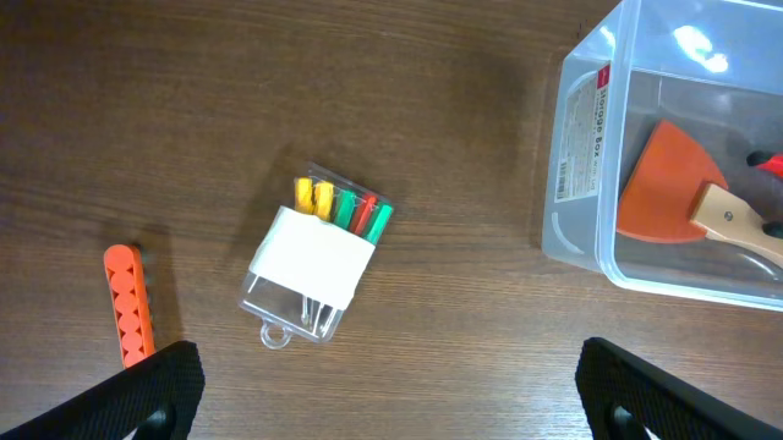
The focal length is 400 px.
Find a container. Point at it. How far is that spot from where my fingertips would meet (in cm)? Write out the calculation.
Where the fingertips would meet: pixel (389, 361), depth ≈ 9.5 cm
Container: pixel (316, 249), depth ≈ 26.5 cm
Forward = object depth - fingertip depth = 26.5 - 9.5 = 17.0 cm
Right of the fingertips ≈ -5.0 cm
Down from the fingertips ≈ -1.4 cm
Distance = √(forward² + right² + down²) = √(17.0² + (-5.0)² + (-1.4)²) = 17.8 cm
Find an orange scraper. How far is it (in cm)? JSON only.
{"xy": [680, 208], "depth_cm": 31.1}
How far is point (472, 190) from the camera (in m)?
0.306
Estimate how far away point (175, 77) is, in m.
0.289
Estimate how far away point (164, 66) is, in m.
0.289
